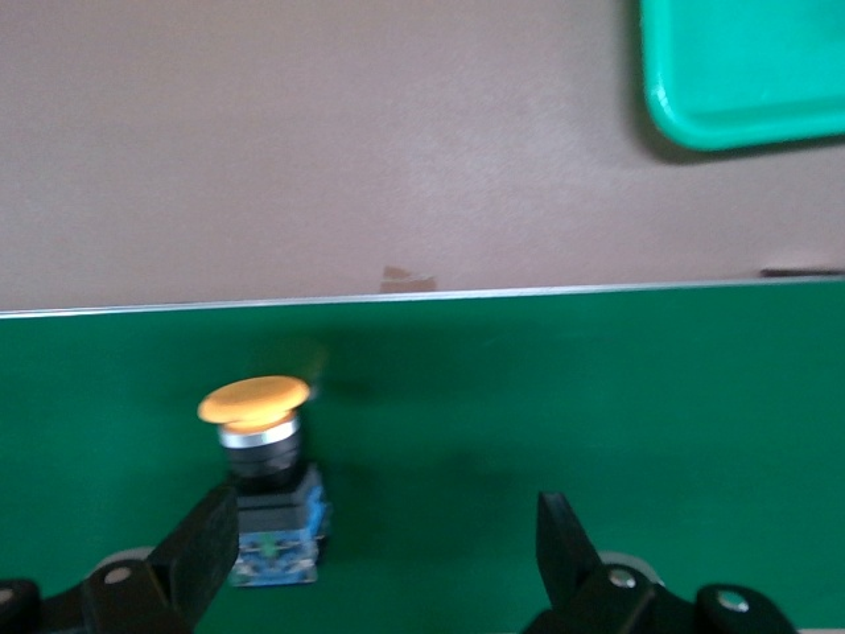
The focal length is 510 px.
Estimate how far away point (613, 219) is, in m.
0.269
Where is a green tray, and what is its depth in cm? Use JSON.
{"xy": [746, 71], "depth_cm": 25.5}
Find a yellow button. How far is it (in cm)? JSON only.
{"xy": [251, 406], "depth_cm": 18.7}
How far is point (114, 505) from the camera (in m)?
0.221
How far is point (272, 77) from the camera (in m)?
0.267
